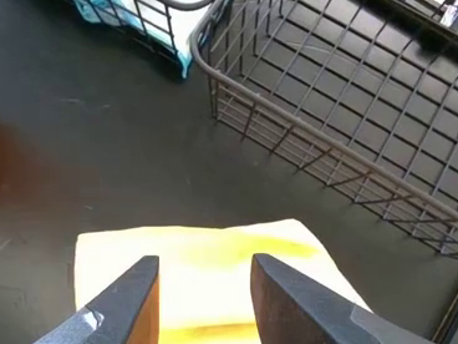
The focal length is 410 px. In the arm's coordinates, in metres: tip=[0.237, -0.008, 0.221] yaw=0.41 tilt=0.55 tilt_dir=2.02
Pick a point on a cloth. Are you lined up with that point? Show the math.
Cloth: at (198, 298)
Going straight down, the gripper lands at: (197, 282)
Error right in the picture ≈ 0.001 m
Error up in the picture ≈ -0.012 m
Picture right, in the arm's axes = (cos(yaw), sin(yaw)) = (cos(0.41), sin(0.41)) = (0.917, 0.399)
Picture up, in the arm's axes = (-sin(yaw), cos(yaw)) = (-0.399, 0.917)
Move = error right × picture right + error up × picture up = 0.001 × (0.917, 0.399) + (-0.012) × (-0.399, 0.917) = (0.006, -0.011) m
Goal = tip + move = (0.237, -0.008) + (0.006, -0.011) = (0.243, -0.019) m
Length of the move = √(0.006² + (-0.011)²) = 0.013 m
Lined up (within 0.02 m)? 0.013 < 0.02, so yes
